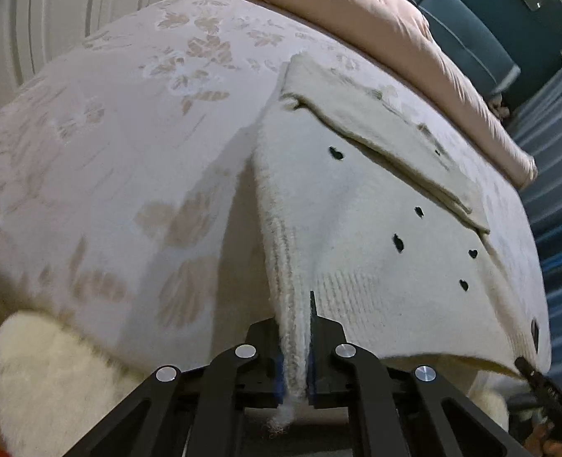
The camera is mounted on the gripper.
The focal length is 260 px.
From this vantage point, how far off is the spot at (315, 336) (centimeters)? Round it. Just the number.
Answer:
8
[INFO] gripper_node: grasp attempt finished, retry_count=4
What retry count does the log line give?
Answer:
4 retries
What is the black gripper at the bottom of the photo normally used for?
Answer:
It is used for grasping and moving objects.
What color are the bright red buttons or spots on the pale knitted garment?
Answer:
The spots on the pale knitted garment are dark, not bright red.
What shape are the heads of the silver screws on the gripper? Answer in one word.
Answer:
Round
